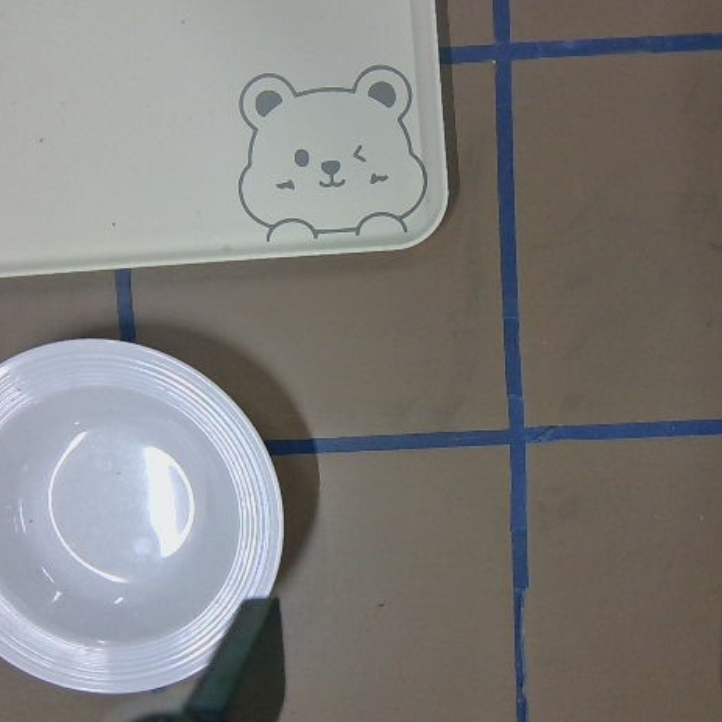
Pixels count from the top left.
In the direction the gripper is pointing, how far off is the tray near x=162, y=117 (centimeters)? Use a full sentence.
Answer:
The remaining forward travel before the fingers are even with the tray near x=162, y=117 is 30.4 cm.
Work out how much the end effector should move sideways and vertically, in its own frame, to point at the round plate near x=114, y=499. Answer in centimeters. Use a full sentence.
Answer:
The gripper should go 22.7 cm to the left and 7.5 cm down.
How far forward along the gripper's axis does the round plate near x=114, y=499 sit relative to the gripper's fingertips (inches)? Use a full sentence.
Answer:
In the pointing direction, the distance still to close between the jaws and the round plate near x=114, y=499 is 11.9 in.
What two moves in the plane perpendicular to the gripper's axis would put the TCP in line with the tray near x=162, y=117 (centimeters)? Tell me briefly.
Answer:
You'd move 18.6 cm to the left and 16.6 cm up.
